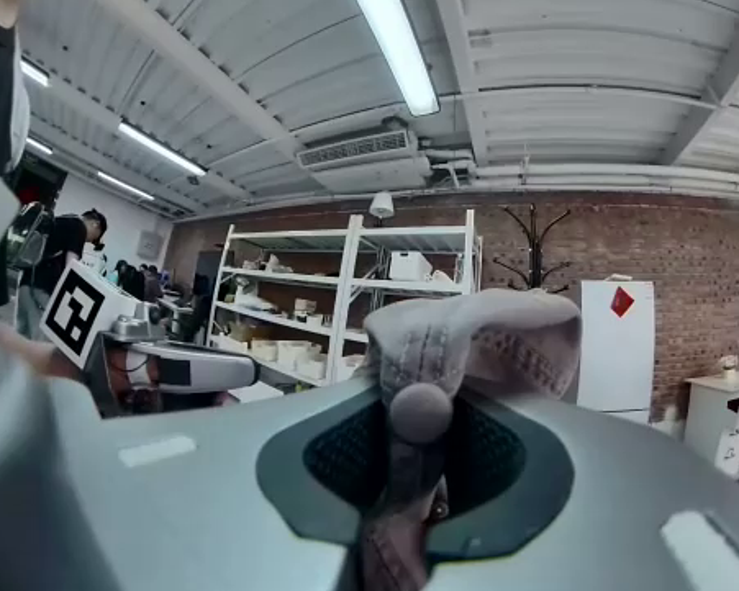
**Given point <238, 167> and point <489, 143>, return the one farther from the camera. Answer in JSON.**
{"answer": "point <238, 167>"}

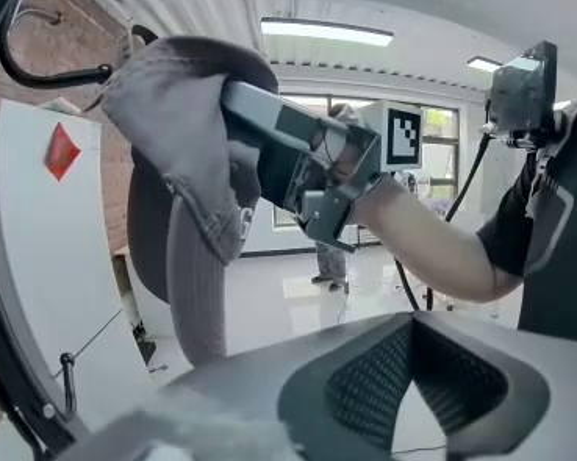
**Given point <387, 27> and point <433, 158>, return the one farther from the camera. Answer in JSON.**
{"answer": "point <433, 158>"}

